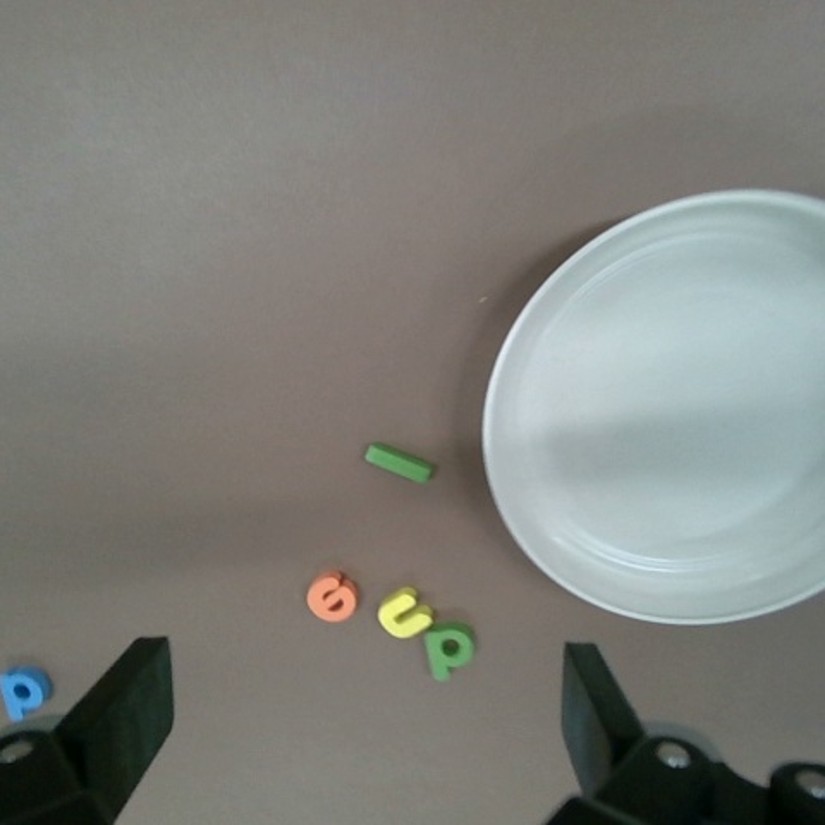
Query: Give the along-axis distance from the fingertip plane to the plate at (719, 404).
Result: 0.145 m
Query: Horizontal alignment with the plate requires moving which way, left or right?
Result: right
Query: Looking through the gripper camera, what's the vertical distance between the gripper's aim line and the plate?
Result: up by 0.048 m
